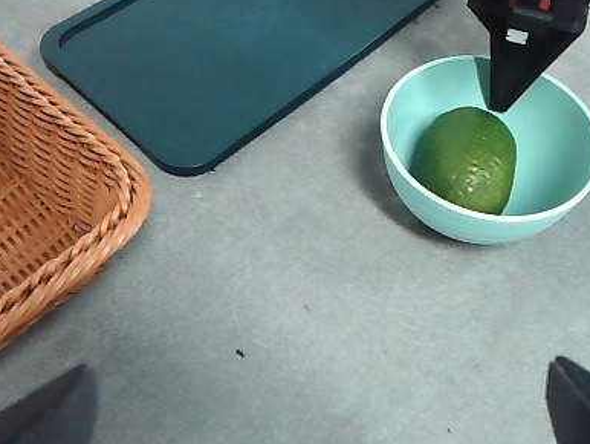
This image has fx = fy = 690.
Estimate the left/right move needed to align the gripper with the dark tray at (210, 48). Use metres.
Maybe 0.080 m left.
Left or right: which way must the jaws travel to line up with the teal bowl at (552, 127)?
Hmm, right.
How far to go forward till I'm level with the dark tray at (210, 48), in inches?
Roughly 15.1 in ahead of the tips.
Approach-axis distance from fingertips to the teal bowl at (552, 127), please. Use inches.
11.3 in along the approach axis.
